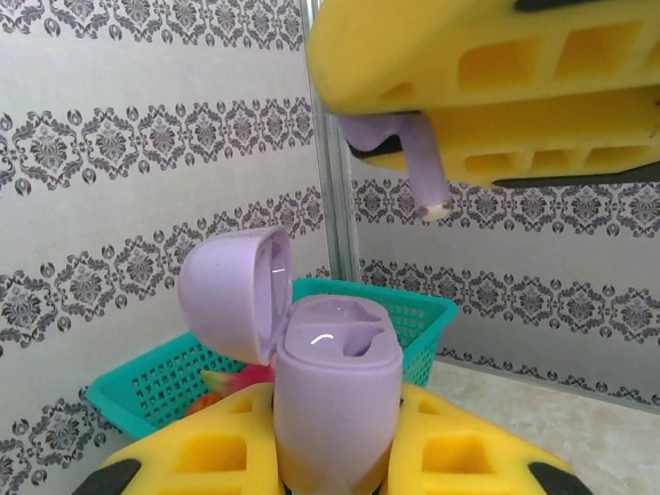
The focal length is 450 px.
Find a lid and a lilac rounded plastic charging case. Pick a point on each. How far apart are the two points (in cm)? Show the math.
Lid: pixel (235, 288), depth ≈ 6.8 cm
Lilac rounded plastic charging case: pixel (320, 437), depth ≈ 6.6 cm
Gap across the image ≈ 2.5 cm
Depth gap = 6.8 - 6.6 = 0.2 cm
Straight-line distance = sqrt(gap across the image^2 + depth gap^2) = sqrt(2.5^2 + 0.2^2) = 2.5 cm
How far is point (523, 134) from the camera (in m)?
0.082
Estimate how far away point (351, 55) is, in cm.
6.9
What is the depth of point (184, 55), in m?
0.512
